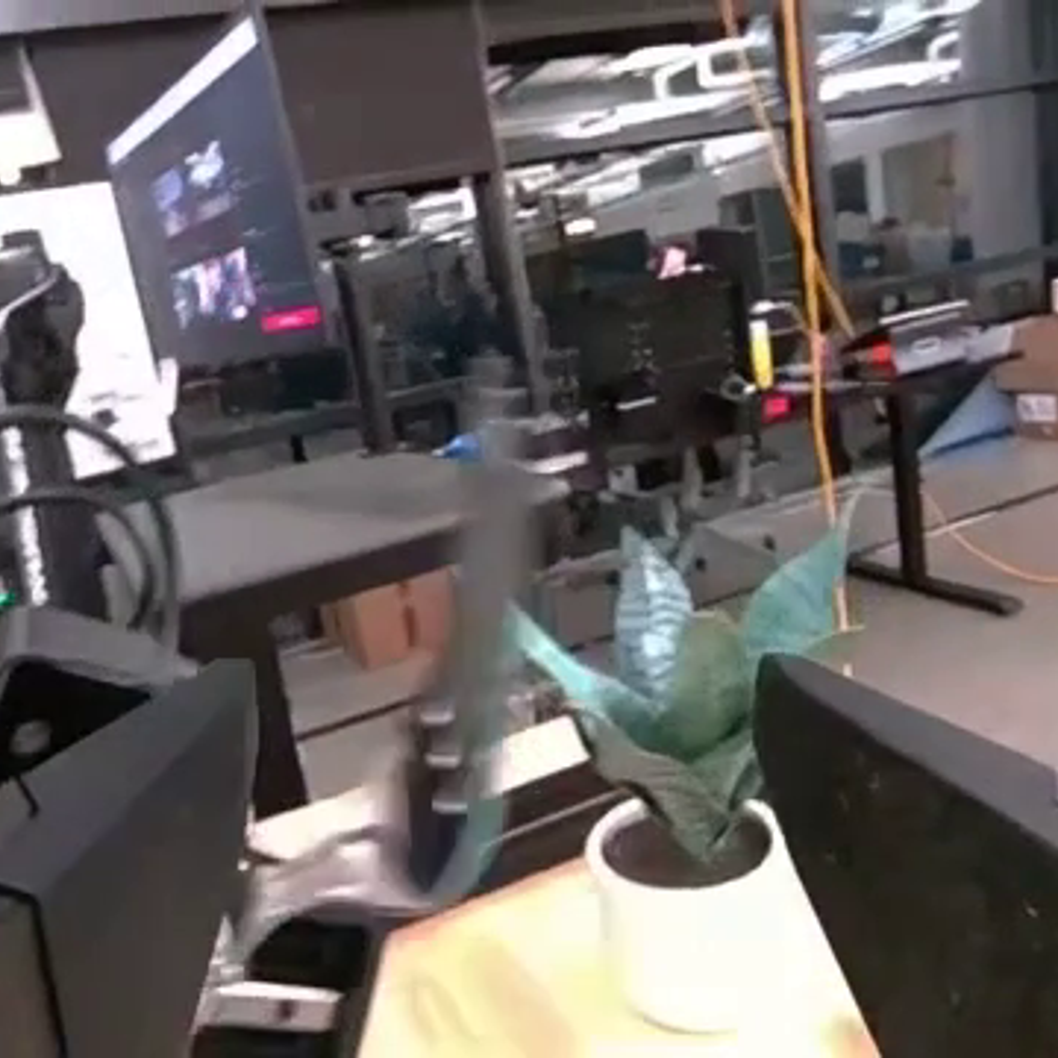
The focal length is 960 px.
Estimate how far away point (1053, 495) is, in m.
3.569
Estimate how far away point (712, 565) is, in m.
3.391
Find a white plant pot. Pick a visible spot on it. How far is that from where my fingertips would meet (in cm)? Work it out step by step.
Where the fingertips would meet: pixel (523, 690), depth ≈ 10.9 cm
White plant pot: pixel (692, 938), depth ≈ 42.8 cm
Forward = object depth - fingertip depth = 42.8 - 10.9 = 31.9 cm
Right of the fingertips ≈ 10.7 cm
Down from the fingertips ≈ 16.7 cm
Total distance = √(forward² + right² + down²) = √(31.9² + 10.7² + 16.7²) = 37.6 cm
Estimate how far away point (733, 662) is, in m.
0.395
